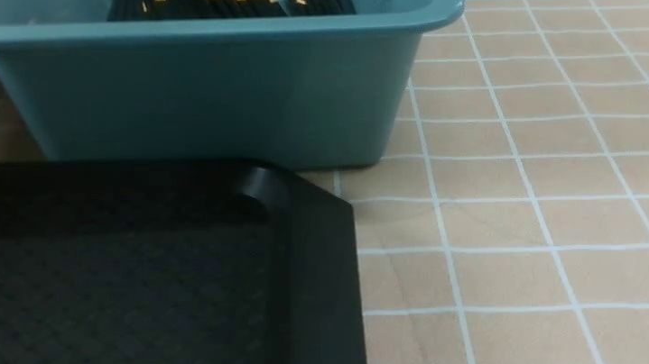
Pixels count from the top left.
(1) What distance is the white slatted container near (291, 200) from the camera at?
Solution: No white slatted container in view, so I can't say.
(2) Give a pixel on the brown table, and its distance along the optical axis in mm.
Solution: (631, 210), 384 mm
